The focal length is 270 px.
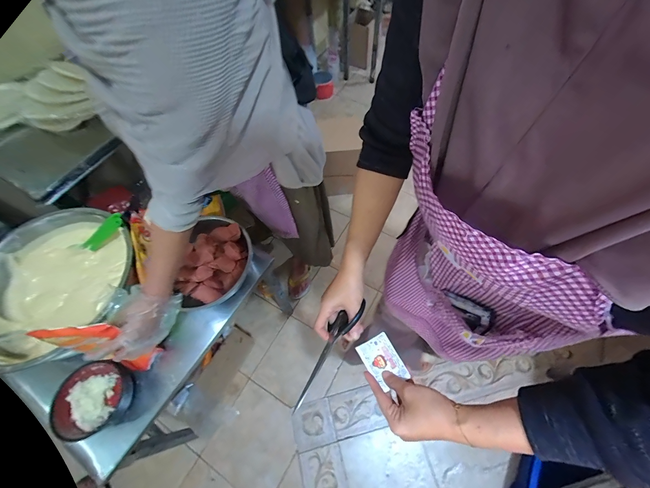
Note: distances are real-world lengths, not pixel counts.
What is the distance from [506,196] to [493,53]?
0.335ft

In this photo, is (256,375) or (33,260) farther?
(256,375)

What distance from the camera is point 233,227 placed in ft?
2.423

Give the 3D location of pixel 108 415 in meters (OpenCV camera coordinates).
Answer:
(-0.488, 0.386, 0.615)

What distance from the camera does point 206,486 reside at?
0.995 m

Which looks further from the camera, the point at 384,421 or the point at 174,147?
the point at 384,421

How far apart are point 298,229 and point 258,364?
26.50 inches

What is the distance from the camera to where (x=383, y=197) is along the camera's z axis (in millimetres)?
429

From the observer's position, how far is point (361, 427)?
104.3 centimetres

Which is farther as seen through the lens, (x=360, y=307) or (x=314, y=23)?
(x=314, y=23)

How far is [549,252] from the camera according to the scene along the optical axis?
18.7cm

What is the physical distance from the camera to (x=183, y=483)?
1.006m

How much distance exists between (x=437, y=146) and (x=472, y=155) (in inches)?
1.08

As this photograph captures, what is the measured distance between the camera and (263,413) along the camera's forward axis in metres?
1.093

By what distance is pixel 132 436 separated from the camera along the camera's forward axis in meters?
0.605

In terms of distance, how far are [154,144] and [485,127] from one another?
357 mm

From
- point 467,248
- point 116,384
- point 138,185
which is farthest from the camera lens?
point 138,185

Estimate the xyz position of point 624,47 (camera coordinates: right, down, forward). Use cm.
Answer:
(13.5, -8.8, 12.3)

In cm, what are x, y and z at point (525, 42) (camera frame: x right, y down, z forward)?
(11.0, -11.1, 15.0)

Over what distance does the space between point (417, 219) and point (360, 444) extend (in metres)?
0.930

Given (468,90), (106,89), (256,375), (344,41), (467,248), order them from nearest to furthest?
(468,90) → (467,248) → (106,89) → (256,375) → (344,41)

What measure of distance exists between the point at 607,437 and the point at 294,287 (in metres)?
1.121

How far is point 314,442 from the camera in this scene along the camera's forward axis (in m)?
1.033
